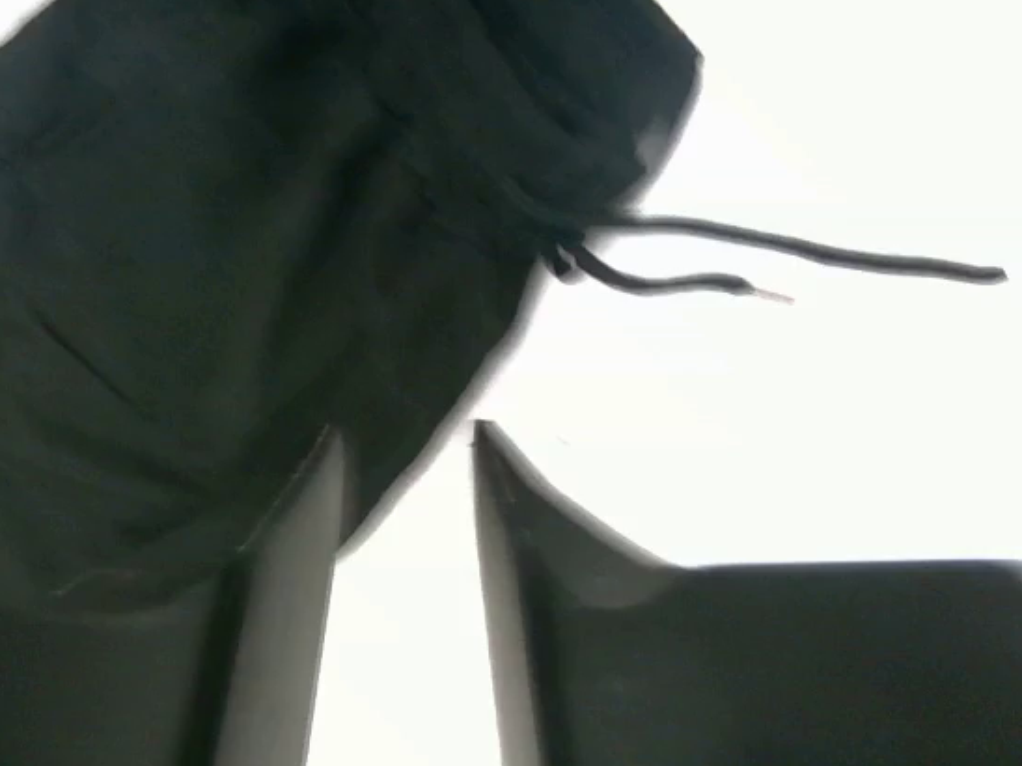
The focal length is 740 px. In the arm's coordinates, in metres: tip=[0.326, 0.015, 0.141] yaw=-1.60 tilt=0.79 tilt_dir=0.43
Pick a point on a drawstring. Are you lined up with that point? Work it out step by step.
Drawstring: at (564, 230)
Spot straight below the gripper: (555, 340)
Offset right in the picture ≈ 0.003 m
Offset up in the picture ≈ 0.037 m
Picture right, in the arm's axes = (cos(yaw), sin(yaw)) = (cos(-1.60), sin(-1.60)) = (-0.029, -1.000)
Picture up, in the arm's axes = (-sin(yaw), cos(yaw)) = (1.000, -0.029)
Move = offset right × picture right + offset up × picture up = 0.003 × (-0.029, -1.000) + 0.037 × (1.000, -0.029) = (0.037, -0.004) m
New position = tip + move = (0.326, 0.015) + (0.037, -0.004) = (0.363, 0.011) m
Length of the move = √(0.037² + (-0.004)²) = 0.037 m
Lined up (within 0.02 m)? 0.037 ≥ 0.02, so no
